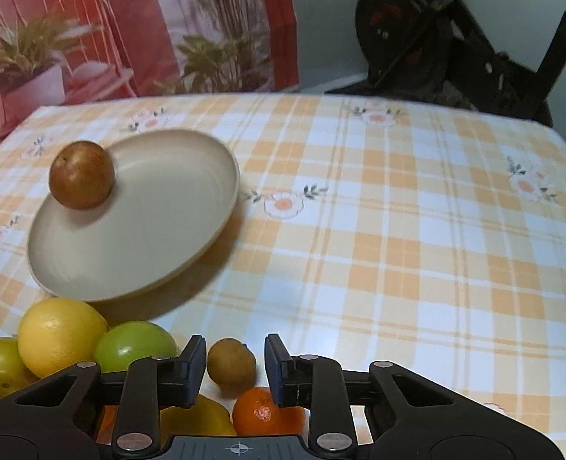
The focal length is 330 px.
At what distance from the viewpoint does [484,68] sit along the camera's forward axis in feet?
2.46

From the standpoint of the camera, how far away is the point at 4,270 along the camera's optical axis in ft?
0.83

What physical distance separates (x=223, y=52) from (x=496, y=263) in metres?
0.81

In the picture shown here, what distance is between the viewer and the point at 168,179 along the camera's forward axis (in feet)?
0.98

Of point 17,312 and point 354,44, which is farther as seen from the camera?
point 354,44

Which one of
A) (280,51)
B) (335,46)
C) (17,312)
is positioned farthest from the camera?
(335,46)

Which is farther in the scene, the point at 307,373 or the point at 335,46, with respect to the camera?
the point at 335,46

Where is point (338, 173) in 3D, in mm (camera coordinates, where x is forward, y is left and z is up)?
(292, -49, 49)

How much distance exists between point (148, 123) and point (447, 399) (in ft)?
1.38

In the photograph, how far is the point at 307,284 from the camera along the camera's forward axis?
0.22 metres

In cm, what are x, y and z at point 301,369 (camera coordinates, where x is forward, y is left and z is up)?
(9.9, -0.7, -4.3)

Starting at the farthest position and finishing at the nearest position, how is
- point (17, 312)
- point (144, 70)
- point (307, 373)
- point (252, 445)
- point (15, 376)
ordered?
point (144, 70) → point (17, 312) → point (15, 376) → point (307, 373) → point (252, 445)

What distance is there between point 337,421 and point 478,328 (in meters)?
0.17

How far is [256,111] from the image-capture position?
378 millimetres

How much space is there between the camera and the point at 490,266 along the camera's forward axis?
0.713 ft

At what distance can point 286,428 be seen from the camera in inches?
4.56

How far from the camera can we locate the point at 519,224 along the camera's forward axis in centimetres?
24.1

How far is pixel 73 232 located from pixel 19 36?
0.53 m

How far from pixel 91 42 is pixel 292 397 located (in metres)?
0.76

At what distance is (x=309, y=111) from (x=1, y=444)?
1.253ft

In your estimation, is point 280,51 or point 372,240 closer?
point 372,240

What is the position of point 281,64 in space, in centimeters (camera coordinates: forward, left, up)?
(93.8, -0.9, 49.8)

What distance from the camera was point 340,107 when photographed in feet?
1.22
